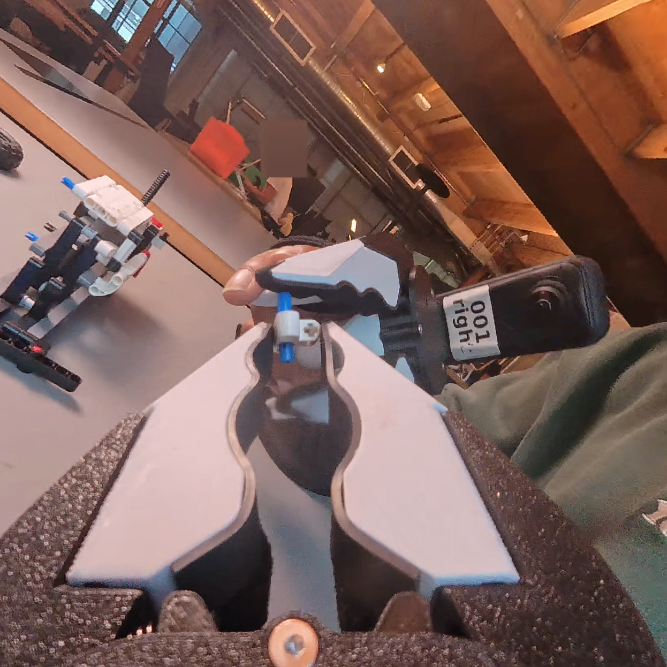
If you measured straight from the white connector near (x=288, y=323) to the point at (x=518, y=152) with a ruler, what would you get? Round it.
Answer:
About 468 cm apart.
Guess how far the point at (x=518, y=152) is from the lens. Round it.
Answer:
Somewhere near 421 cm.
Could you estimate how far the white connector near (x=288, y=323) is from the camera? Round it.
Answer:
Around 14 cm.
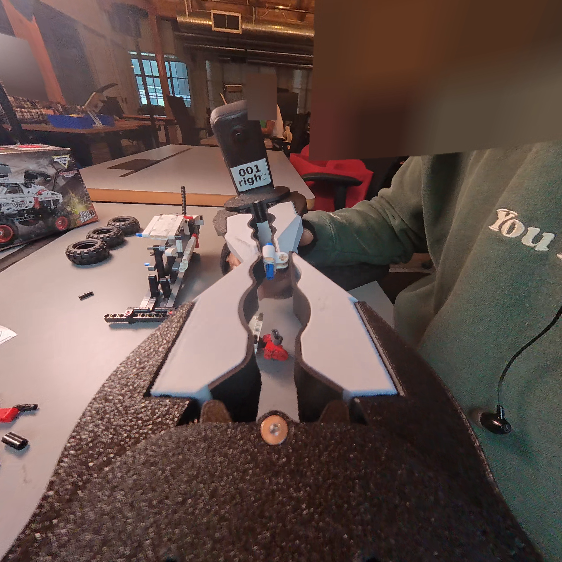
If you measured straight from the point at (x=72, y=246) to the table near (x=61, y=334) with a ruler, what would you get? Round it.
Answer:
About 18 cm apart.
Guess how far the point at (x=121, y=126) is from the lens. Round it.
Answer:
Somewhere near 291 cm.
Could you estimate how far the point at (x=375, y=554) is from the camera? Round it.
Answer:
Around 4 cm.
